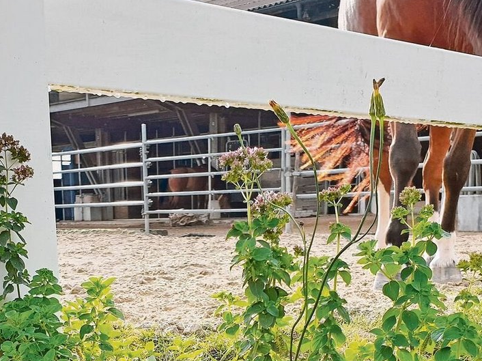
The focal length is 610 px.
> Out of the surface at (104, 67) and the surface at (459, 81), which is closer in?
surface at (104, 67)
> Determine the distance from the surface at (459, 81) to the oregano plant at pixel (7, 211). Report lengths in inches. Just the number.
33.1
> how far away is the surface at (104, 67) from the surface at (382, 60)
Report lengths in inches. Just the number.
19.2
> What's the distance from my viewpoint to the oregano plant at pixel (7, 211), in inches? Just the number.
33.0
> which one is more distant the surface at (181, 81) or the surface at (382, 60)
surface at (382, 60)
